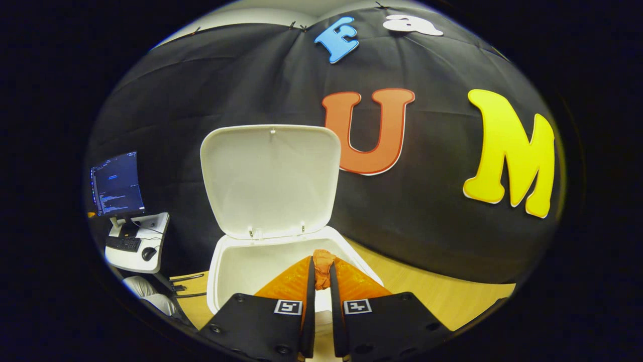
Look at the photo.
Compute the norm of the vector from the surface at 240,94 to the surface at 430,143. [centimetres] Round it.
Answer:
~74 centimetres.
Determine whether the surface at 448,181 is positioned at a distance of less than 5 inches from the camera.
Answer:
Nope.
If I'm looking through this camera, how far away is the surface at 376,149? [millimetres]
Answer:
~398 millimetres.
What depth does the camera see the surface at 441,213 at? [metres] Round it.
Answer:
~0.31 metres.
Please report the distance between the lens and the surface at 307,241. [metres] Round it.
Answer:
~0.27 metres.
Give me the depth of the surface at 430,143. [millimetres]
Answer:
~302 millimetres.
